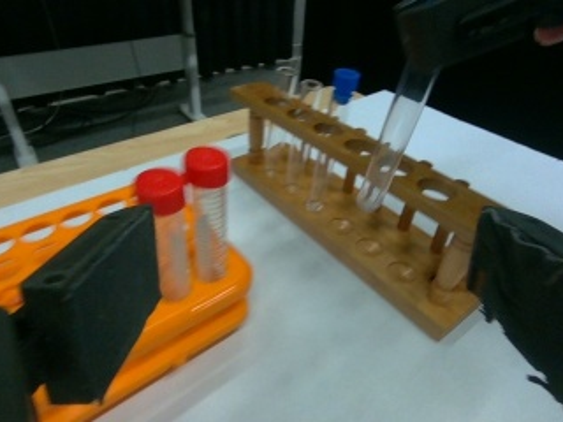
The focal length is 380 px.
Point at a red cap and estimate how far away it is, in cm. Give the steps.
Position in the image: (160, 192)
Edges: (136, 192), (182, 192)
Size in the image = 182 − 136 = 46 px
Physical size ≈ 1.7 cm
Depth = focal length × physical size / size in the image = 380 × 1.7 / 46 = 14.0 cm
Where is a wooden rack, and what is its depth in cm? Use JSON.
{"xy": [410, 262], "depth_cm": 27.0}
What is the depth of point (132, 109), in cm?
194.2
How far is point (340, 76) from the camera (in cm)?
24.8
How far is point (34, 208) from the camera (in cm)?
32.3
